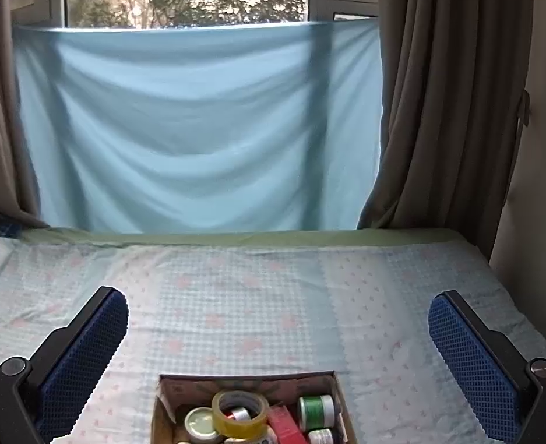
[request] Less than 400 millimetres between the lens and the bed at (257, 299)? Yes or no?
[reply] no
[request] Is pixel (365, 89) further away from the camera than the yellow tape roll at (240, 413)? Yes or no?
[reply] yes
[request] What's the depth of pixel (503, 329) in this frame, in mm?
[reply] roughly 747 millimetres
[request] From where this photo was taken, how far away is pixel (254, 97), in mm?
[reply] roughly 1117 millimetres
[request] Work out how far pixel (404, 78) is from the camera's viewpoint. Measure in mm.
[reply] roughly 882 millimetres
